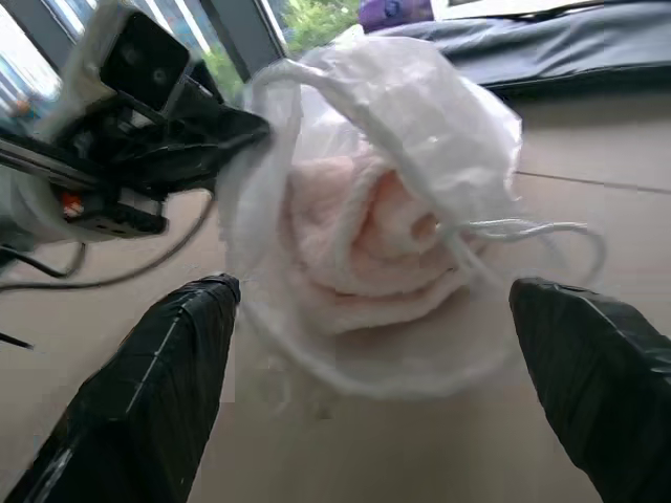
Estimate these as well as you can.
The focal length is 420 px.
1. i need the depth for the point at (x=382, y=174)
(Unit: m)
0.172 m
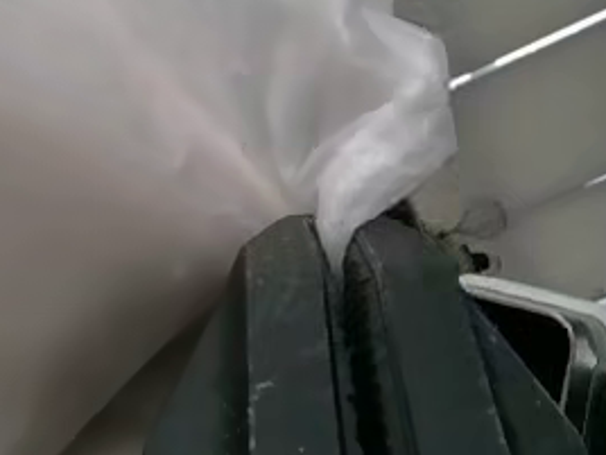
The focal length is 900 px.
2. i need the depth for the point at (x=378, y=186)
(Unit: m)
0.094 m
